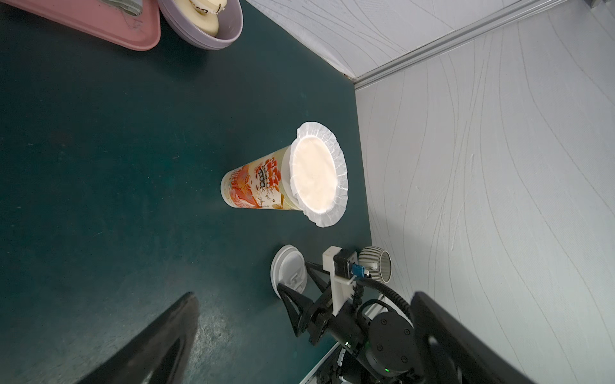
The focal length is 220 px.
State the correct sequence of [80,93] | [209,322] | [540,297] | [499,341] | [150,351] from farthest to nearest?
[499,341]
[540,297]
[209,322]
[80,93]
[150,351]

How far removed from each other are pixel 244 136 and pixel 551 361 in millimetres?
830

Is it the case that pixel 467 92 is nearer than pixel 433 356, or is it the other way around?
pixel 433 356

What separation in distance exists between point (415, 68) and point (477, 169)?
0.351 metres

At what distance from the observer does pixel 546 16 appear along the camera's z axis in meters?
0.524

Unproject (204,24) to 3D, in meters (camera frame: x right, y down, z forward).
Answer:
(-0.136, -0.205, 0.290)

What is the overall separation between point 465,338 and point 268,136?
1.326 feet

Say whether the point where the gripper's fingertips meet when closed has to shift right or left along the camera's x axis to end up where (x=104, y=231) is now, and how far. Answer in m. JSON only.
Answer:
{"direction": "left", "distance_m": 0.217}

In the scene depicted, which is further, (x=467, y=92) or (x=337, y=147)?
(x=467, y=92)

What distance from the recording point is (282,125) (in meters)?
0.459

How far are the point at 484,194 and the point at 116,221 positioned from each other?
0.779m

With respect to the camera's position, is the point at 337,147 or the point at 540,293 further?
the point at 540,293

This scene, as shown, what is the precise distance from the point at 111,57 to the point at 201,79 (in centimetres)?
10.7

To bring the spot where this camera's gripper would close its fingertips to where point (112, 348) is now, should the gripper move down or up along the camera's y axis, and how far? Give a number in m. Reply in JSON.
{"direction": "down", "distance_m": 0.110}

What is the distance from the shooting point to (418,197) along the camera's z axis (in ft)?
2.233

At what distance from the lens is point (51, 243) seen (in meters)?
0.204

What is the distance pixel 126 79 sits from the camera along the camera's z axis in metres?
0.261

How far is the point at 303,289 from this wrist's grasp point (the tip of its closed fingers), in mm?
369

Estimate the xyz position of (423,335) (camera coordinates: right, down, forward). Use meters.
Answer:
(0.048, 0.056, 0.087)

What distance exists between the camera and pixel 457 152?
62.3cm

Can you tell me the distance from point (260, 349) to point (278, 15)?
0.619 metres

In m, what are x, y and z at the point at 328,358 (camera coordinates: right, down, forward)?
(0.053, 0.368, 0.492)

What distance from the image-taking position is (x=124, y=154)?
0.827 ft

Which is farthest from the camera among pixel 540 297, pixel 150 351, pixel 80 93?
pixel 540 297

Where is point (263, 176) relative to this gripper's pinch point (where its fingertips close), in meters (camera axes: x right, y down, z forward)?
(-0.051, -0.063, 0.165)

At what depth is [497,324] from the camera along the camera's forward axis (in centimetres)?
55.8

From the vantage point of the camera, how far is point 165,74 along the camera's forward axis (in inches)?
11.60
